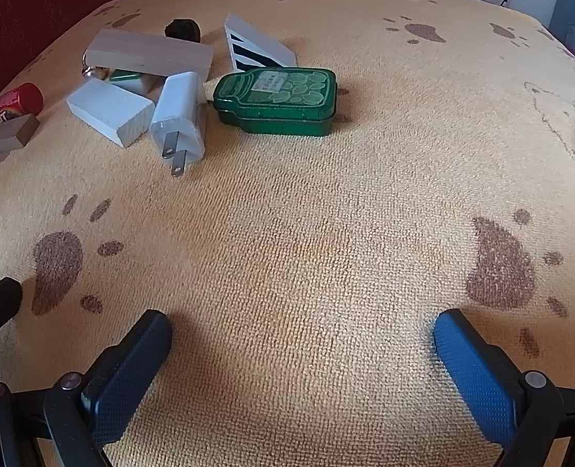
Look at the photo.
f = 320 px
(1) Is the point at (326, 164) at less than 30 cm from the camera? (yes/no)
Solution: yes
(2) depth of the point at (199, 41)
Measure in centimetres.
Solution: 22.3
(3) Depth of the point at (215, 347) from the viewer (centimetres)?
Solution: 10.8
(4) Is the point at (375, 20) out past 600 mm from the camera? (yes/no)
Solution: no
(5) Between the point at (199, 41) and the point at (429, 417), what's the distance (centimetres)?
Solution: 28.7
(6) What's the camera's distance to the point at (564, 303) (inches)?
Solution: 4.1
